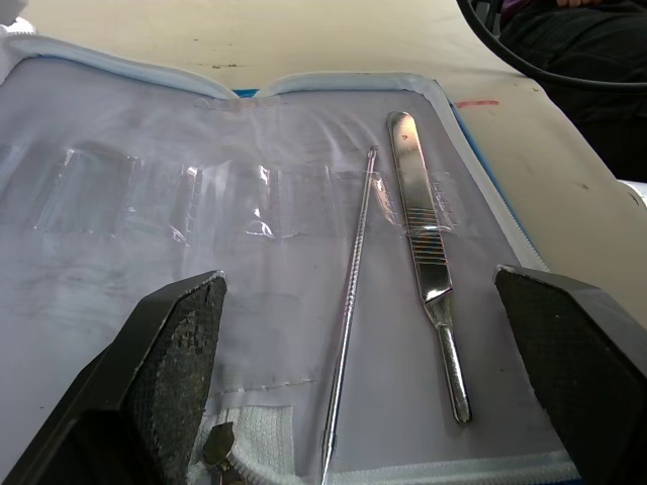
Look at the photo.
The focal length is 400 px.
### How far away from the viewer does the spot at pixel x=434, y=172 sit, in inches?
Estimated at 5.1 in.

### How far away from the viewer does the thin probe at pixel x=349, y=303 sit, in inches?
Estimated at 3.8 in.

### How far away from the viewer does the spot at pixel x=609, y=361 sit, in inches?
Estimated at 2.4 in.

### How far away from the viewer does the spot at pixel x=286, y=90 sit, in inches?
Estimated at 6.4 in.

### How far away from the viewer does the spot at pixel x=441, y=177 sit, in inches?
Estimated at 5.1 in.

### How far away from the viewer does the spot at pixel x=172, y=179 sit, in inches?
Estimated at 4.7 in.

